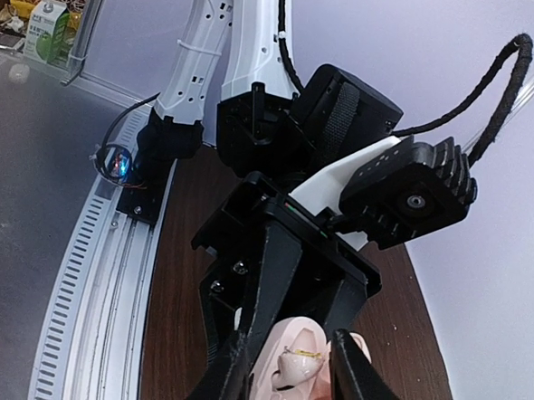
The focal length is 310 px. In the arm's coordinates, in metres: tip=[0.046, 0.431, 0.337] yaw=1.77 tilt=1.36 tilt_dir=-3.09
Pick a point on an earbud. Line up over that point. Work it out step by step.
Earbud: pixel (292, 361)
Going straight down, the gripper lands at: (276, 352)
Offset right in the picture ~ 0.003 m
Offset up in the picture ~ -0.004 m
Picture right, in the arm's axes = (cos(yaw), sin(yaw)) = (cos(1.77), sin(1.77)) = (-0.198, 0.980)
Picture up, in the arm's axes = (-sin(yaw), cos(yaw)) = (-0.980, -0.198)
Move = offset right * picture right + offset up * picture up = 0.003 * (-0.198, 0.980) + (-0.004) * (-0.980, -0.198) = (0.003, 0.004) m
Goal = tip + move = (0.046, 0.431) + (0.003, 0.004) = (0.049, 0.435) m
Distance to move = sqrt(0.003**2 + 0.004**2) = 0.005 m
Already lined up (within 0.02 m)? 0.005 < 0.02, so yes
